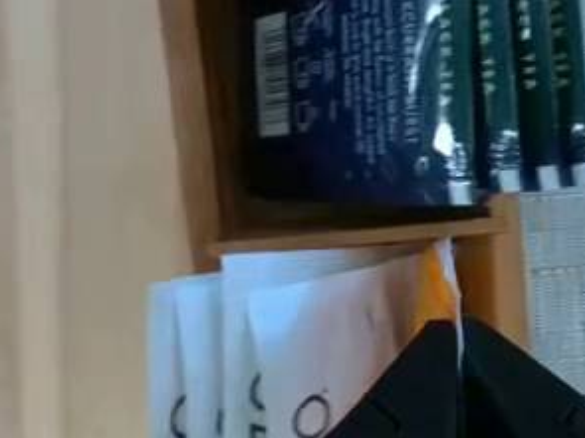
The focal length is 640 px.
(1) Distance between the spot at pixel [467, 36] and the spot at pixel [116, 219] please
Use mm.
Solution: Roughly 116 mm.
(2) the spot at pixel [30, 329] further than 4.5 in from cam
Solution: Yes.
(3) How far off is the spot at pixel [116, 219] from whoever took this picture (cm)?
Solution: Maybe 19.7 cm.
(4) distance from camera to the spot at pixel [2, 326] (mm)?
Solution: Depth: 200 mm.
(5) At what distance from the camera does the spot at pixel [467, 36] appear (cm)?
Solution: Around 12.8 cm.
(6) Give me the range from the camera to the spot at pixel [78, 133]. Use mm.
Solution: Approximately 195 mm.
